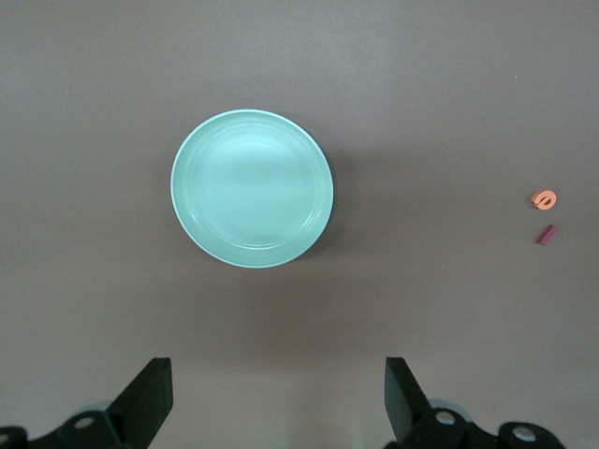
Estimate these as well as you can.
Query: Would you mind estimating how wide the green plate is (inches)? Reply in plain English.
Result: The width across the green plate works out to 7.7 inches.
